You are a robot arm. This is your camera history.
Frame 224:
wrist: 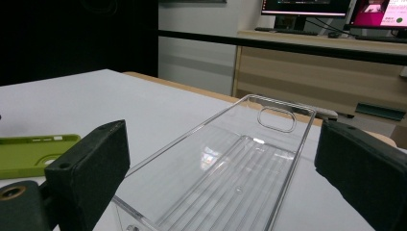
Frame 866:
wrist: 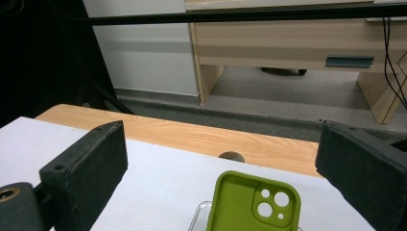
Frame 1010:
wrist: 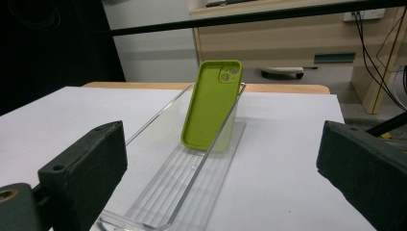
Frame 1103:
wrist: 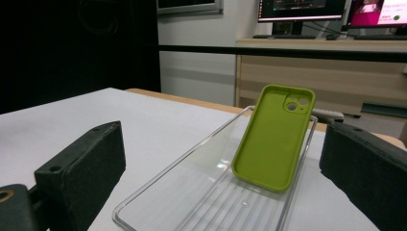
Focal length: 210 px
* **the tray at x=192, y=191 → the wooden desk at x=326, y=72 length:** 52.0 inches.
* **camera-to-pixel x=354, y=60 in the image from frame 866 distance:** 43.5 inches.
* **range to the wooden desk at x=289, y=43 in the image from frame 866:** 46.1 inches.
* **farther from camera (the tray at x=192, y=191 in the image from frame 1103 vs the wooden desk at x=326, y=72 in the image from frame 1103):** The wooden desk.
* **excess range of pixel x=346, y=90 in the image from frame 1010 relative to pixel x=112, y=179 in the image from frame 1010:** 64.4 inches.
